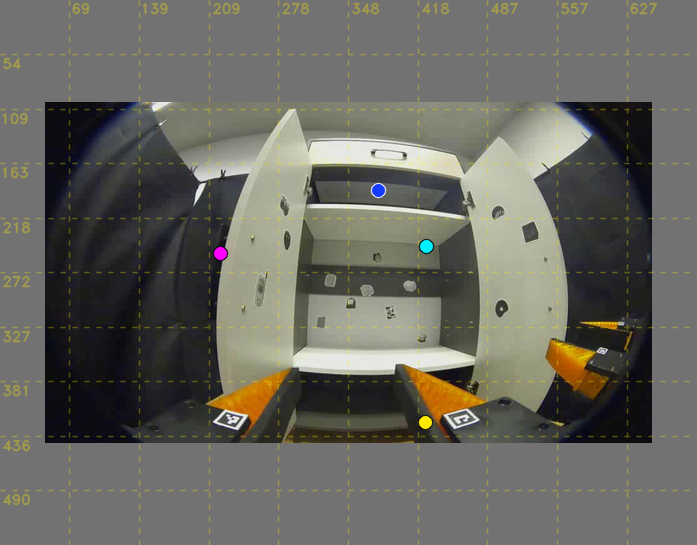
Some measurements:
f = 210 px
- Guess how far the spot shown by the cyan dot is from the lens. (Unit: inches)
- About 31.3 inches from the camera.
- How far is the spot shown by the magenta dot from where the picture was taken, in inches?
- I'd say 35.5 inches.
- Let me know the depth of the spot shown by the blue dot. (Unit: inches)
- Somewhere near 27.6 inches.
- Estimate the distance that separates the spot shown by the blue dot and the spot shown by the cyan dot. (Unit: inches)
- Estimated: 12.8 inches.
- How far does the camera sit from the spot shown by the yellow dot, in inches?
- Its depth is about 2.6 inches.
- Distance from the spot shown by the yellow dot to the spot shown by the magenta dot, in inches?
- The distance is about 43.8 inches.
